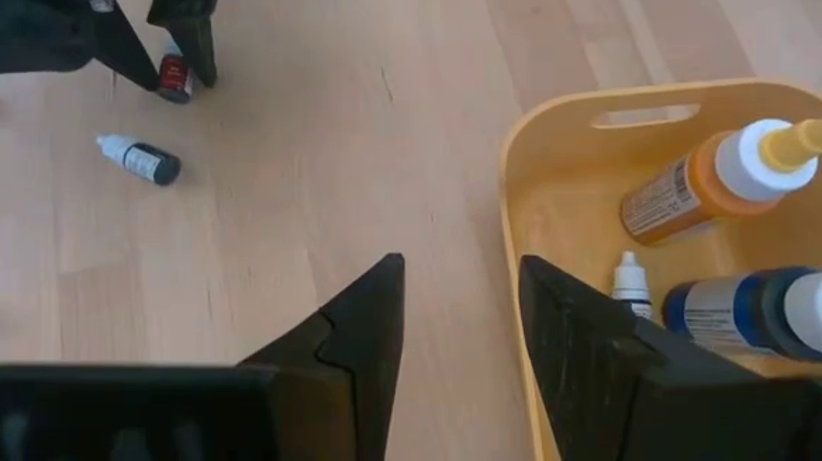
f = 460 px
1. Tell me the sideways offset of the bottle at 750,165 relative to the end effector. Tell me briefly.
4.2in right.
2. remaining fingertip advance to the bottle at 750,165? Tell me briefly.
Roughly 2.3in ahead of the tips.
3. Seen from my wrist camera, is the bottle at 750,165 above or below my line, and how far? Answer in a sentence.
Shift 0.5in up to line up.
